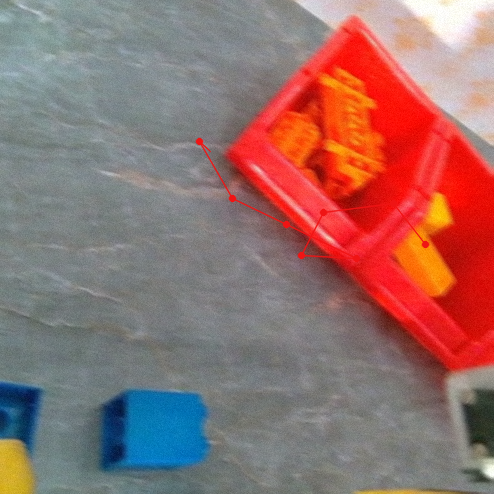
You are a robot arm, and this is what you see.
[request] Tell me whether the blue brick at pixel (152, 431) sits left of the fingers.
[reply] yep
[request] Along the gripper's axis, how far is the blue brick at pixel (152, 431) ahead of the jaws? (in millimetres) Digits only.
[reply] 109
